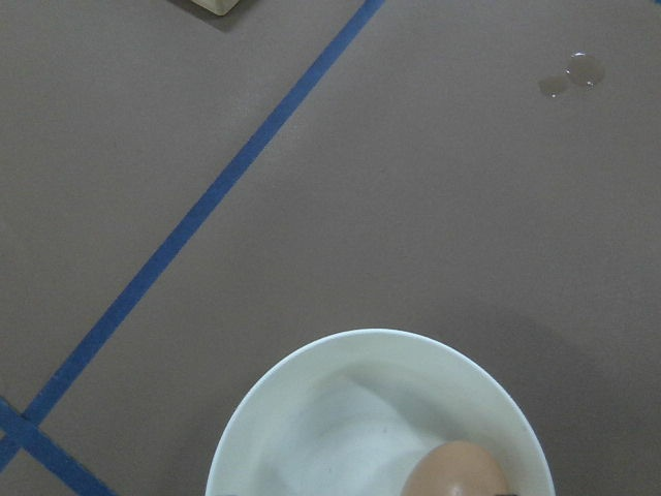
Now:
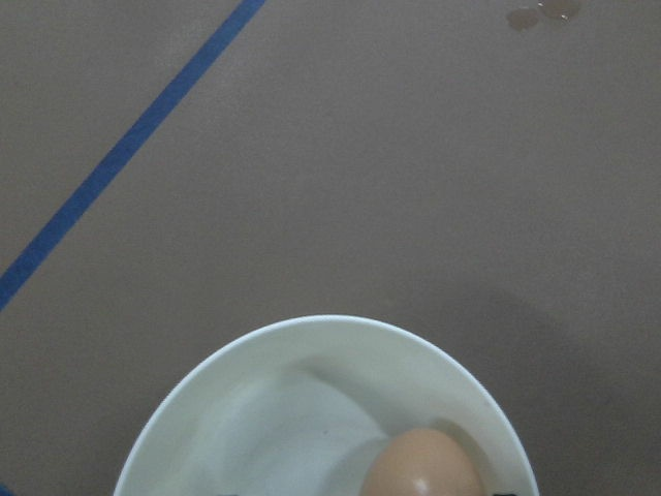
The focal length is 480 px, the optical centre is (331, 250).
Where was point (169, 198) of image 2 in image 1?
[247, 244]
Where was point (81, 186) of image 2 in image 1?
[172, 233]
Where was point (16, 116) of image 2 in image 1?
[116, 172]
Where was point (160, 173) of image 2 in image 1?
[239, 222]
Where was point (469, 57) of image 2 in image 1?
[505, 120]
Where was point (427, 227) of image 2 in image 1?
[470, 271]
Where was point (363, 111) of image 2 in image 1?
[412, 168]
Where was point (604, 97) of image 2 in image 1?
[627, 155]
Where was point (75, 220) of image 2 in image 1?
[168, 262]
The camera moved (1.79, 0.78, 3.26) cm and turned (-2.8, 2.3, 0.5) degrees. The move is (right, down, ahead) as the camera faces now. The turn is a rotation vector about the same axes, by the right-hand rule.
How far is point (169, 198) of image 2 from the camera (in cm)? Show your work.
In image 1: (247, 244)
Lens distortion: small
With the camera's turn undone = (247, 244) rotated by (2.8, -2.3, -0.5) degrees = (227, 221)
Parallax in x = 227 − 169 = 58 px
Pixels from centre = 227 − 331 = -104 px
Depth = (focal length × move right − pixels from centre × move ahead) ÷ parallax = (480 × 1.79 − (-104) × 3.26) ÷ 58 = (859.2 − (-339.04)) ÷ 58 = 1198.24 ÷ 58 = 20.7 cm
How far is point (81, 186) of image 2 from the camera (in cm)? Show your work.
In image 1: (172, 233)
Lens distortion: small
With the camera's turn undone = (172, 233) rotated by (2.8, -2.3, -0.5) degrees = (150, 211)
Parallax in x = 150 − 81 = 69 px
Pixels from centre = 150 − 331 = -181 px
Depth = (focal length × move right − pixels from centre × move ahead) ÷ parallax = (480 × 1.79 − (-181) × 3.26) ÷ 69 = (859.2 − (-590.06)) ÷ 69 = 1449.26 ÷ 69 = 21.0 cm
